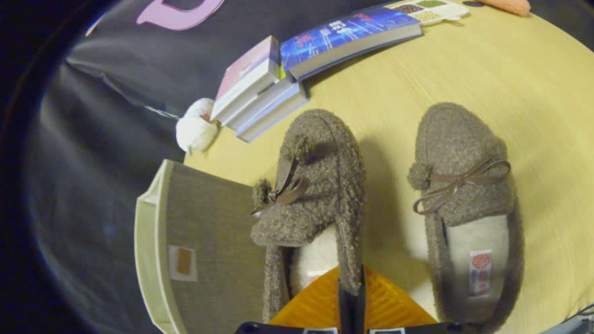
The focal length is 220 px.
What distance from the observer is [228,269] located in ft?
0.765

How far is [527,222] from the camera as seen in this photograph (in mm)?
112

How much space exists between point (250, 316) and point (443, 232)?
246mm

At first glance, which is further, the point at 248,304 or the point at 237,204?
the point at 237,204

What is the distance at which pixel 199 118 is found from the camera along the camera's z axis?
0.544 meters

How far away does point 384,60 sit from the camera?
31.8cm

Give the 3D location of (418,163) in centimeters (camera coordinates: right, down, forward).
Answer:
(9.6, -0.4, 15.7)

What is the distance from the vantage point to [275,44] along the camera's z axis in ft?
1.492

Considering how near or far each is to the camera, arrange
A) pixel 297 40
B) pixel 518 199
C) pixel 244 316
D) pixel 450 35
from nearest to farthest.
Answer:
pixel 518 199, pixel 244 316, pixel 450 35, pixel 297 40

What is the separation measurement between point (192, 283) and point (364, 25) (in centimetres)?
52.0

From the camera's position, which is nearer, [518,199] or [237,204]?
[518,199]

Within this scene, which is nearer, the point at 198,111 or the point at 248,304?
the point at 248,304

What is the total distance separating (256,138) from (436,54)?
376 mm

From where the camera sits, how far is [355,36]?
1.038ft

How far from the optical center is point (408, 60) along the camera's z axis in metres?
0.285

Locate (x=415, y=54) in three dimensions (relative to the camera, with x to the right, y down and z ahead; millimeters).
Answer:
(175, -221, 282)

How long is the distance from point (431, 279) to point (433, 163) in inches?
5.25

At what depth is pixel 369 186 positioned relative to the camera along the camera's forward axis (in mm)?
248

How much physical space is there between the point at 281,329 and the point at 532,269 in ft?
0.729

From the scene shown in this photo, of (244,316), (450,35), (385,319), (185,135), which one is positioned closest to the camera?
(385,319)

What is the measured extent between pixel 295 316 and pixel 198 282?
16.9 centimetres

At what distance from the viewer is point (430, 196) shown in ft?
0.452

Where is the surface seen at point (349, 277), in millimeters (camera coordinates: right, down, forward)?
(25, 68, 102)
